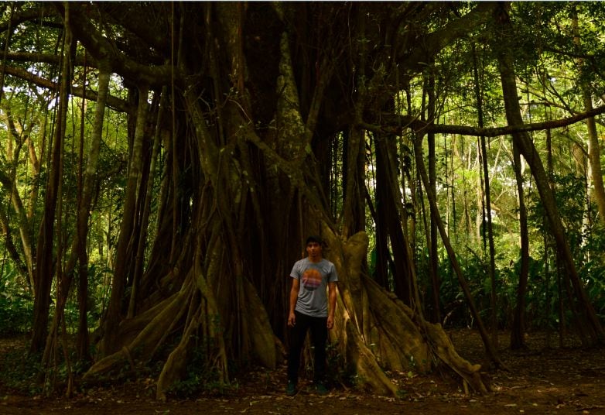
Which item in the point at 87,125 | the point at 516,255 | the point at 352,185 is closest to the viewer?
the point at 352,185

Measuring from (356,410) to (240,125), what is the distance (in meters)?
3.01

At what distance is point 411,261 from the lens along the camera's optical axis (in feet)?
17.4

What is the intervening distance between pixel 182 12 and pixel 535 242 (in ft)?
57.7

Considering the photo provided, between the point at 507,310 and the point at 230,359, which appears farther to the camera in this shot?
the point at 507,310

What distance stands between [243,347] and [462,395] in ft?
5.99

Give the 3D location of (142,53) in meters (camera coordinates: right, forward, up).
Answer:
(-1.77, 6.39, 1.70)

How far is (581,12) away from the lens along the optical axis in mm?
6219

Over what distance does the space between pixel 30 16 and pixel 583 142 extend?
53.2 feet

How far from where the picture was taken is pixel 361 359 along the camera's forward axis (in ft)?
14.6

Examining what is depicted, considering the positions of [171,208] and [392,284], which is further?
[392,284]

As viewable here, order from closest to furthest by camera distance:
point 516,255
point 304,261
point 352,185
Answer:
point 304,261 < point 352,185 < point 516,255

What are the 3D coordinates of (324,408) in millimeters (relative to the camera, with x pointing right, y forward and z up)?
(150, 3920, -1363)

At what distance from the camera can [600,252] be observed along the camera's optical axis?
8531mm

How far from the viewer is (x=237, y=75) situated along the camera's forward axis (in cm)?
592

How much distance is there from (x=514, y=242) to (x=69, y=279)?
18934 millimetres

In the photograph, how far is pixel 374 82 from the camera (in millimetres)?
5645

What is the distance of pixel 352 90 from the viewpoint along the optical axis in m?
6.41

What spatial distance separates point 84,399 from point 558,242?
5023mm

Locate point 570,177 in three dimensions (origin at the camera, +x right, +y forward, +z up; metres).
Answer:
(3.66, 7.89, 0.41)

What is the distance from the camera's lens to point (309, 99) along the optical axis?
6.29 meters

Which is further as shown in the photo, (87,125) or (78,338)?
(87,125)

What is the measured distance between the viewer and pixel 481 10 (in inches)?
251
